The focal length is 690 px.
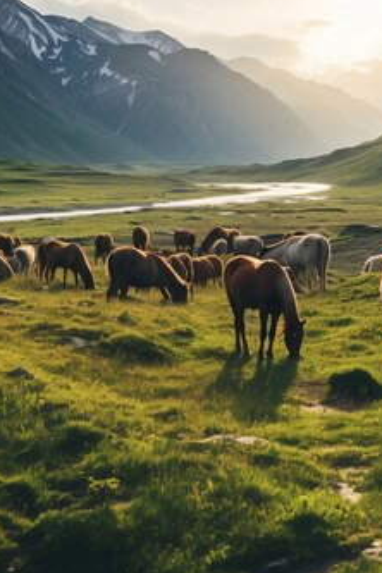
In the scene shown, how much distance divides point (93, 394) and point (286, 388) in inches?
212

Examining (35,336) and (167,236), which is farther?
(167,236)

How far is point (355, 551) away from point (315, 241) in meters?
27.4

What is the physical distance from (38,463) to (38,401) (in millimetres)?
2665

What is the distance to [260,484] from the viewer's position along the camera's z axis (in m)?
12.6

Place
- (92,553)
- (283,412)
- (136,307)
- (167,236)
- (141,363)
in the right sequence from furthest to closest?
1. (167,236)
2. (136,307)
3. (141,363)
4. (283,412)
5. (92,553)

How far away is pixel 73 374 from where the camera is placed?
19.9 meters

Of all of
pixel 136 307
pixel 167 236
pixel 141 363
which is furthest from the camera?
pixel 167 236

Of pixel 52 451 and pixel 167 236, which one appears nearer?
pixel 52 451

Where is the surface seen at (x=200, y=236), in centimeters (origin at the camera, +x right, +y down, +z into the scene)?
(103, -523, 7226)

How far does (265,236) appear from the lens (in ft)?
220

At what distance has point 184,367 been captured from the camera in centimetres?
2164

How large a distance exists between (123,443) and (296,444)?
3.78 meters

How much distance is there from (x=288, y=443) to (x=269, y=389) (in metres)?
3.90

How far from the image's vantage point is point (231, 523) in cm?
1169

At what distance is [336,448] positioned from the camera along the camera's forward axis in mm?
14899

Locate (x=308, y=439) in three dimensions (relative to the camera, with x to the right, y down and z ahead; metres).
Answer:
(2.64, 3.41, 15.43)

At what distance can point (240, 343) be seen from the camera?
80.5 feet

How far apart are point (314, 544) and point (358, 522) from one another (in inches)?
39.0

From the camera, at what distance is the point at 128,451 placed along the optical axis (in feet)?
46.5

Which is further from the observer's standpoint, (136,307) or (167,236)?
(167,236)

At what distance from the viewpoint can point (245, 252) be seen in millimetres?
50934

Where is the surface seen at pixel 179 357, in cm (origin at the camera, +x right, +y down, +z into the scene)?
(-34, 229, 2266)
